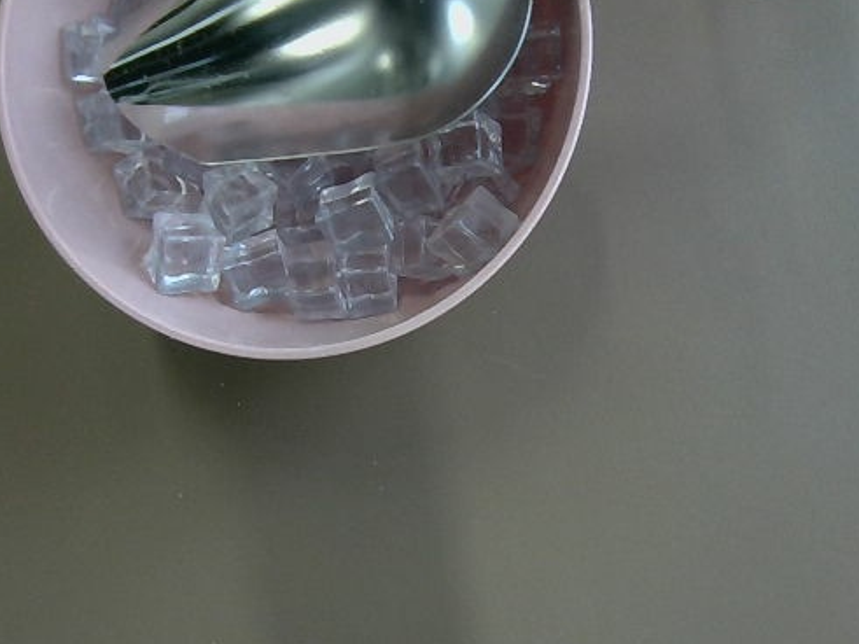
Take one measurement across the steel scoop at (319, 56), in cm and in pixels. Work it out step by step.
Physical size ≈ 14.6 cm
Opposite edges: (109, 56), (515, 56)
Size in pixels = 515 − 109 = 406 px
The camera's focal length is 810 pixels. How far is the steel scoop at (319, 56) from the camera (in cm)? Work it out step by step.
Distance = focal length × physical size / size in pixels = 810 × 14.6 / 406 = 29.1 cm
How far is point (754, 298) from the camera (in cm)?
35.2
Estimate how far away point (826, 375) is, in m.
0.350
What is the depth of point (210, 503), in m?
0.368
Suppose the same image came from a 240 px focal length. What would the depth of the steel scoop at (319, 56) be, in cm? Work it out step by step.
Distance = focal length × physical size / size in pixels = 240 × 14.6 / 406 = 8.6 cm
